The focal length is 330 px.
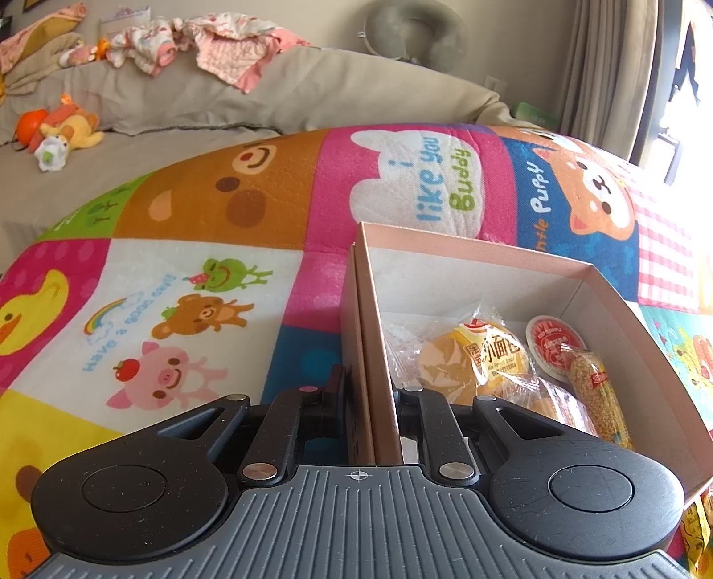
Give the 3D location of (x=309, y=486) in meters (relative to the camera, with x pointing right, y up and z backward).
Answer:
(-0.009, -0.035, -0.053)

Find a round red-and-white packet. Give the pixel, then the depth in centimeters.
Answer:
(555, 348), 20.8 centimeters

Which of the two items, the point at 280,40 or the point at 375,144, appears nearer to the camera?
the point at 375,144

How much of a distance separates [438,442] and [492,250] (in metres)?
0.167

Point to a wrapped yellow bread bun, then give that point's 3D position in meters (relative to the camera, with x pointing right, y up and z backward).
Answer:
(485, 356), at (0.066, -0.032, -0.162)

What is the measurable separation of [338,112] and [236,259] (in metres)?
0.717

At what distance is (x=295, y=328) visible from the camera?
0.678 ft

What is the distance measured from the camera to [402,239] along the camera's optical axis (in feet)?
0.649

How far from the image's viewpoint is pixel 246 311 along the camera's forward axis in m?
0.216

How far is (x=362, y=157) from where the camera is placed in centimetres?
29.8

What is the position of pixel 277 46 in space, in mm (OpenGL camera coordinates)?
(-216, 672, -706)

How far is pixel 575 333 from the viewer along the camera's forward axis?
0.220 m

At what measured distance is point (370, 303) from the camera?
5.24 inches

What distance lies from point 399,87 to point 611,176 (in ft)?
2.129

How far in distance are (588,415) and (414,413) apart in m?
0.141

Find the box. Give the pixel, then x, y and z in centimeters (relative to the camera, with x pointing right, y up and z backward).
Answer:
[490,285], at (9.2, 0.7, -22.0)

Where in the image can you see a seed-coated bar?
(597,392)

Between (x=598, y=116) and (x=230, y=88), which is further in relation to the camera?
(x=230, y=88)

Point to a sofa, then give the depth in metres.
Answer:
[178,103], 0.784 metres

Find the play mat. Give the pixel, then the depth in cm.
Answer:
(200, 276), 26.2 cm

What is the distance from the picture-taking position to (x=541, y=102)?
90.9 centimetres

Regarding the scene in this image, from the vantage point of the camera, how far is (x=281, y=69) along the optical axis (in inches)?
29.63

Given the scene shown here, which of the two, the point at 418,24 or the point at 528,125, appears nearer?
the point at 528,125
